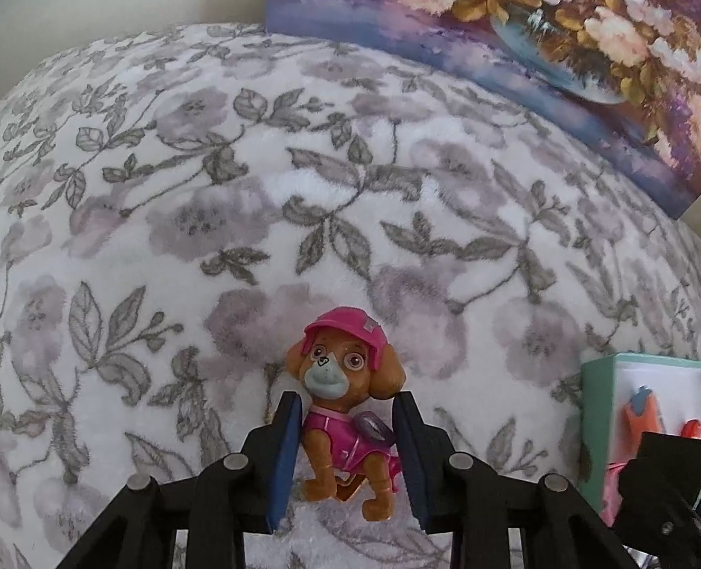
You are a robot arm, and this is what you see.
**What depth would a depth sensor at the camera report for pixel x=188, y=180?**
The camera is separated from pixel x=188, y=180 by 18.2 centimeters.

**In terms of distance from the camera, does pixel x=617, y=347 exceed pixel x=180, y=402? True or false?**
True

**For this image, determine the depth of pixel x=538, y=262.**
The image puts pixel x=538, y=262 at a depth of 19.6 centimeters.

